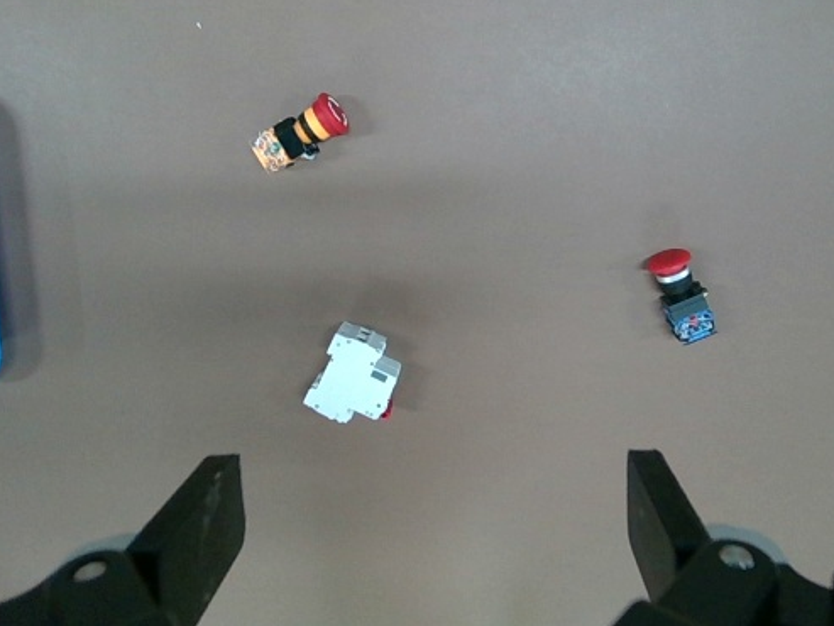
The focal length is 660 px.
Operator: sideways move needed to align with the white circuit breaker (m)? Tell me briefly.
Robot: About 0.095 metres left, I think.
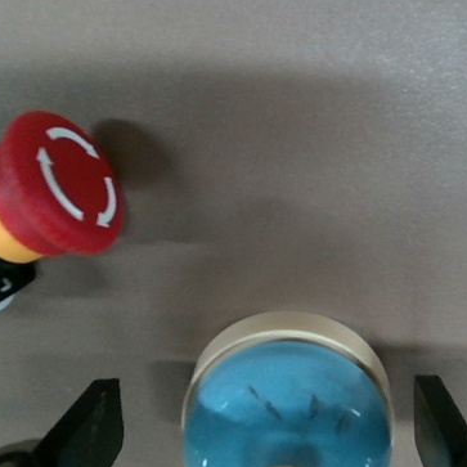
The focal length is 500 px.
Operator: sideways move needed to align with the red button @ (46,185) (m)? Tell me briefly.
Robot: About 0.049 metres left, I think.
